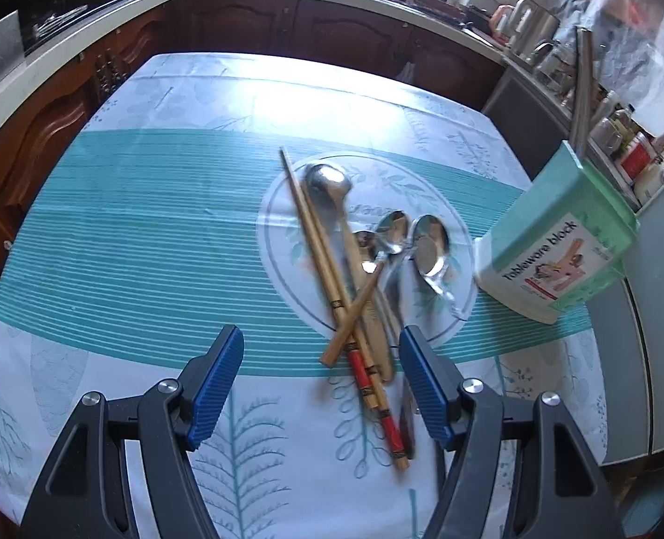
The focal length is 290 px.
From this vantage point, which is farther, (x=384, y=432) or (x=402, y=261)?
(x=402, y=261)

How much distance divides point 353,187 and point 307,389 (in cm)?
18.0

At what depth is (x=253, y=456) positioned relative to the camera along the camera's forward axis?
0.140 meters

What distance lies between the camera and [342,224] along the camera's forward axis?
227mm

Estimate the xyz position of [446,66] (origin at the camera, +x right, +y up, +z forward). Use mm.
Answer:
(405, 686, 742)

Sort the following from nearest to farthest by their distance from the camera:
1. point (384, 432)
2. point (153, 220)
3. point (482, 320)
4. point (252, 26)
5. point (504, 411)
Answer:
point (504, 411)
point (384, 432)
point (153, 220)
point (482, 320)
point (252, 26)

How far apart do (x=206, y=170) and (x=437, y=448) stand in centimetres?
29.5

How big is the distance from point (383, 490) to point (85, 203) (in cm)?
32.6

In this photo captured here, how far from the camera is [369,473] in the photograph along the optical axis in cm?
14.9

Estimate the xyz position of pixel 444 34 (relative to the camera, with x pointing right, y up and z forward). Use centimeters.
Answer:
(37.3, 74.6, 63.3)

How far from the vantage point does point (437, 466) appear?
0.522 feet

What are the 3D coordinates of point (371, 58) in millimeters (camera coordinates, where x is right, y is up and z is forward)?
(132, 667, 723)

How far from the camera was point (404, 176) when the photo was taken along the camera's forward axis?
0.291m

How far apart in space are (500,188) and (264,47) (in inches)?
30.42

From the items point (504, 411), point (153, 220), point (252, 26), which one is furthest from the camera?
point (252, 26)

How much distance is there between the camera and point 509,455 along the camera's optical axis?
0.170 metres

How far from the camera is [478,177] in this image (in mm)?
339

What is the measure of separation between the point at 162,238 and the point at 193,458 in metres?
0.157

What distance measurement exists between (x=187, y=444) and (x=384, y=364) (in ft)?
0.481

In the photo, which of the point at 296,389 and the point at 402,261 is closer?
the point at 296,389

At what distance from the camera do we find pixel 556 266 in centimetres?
18.4

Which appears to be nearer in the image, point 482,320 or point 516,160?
point 482,320

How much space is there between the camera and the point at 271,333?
18.0 cm
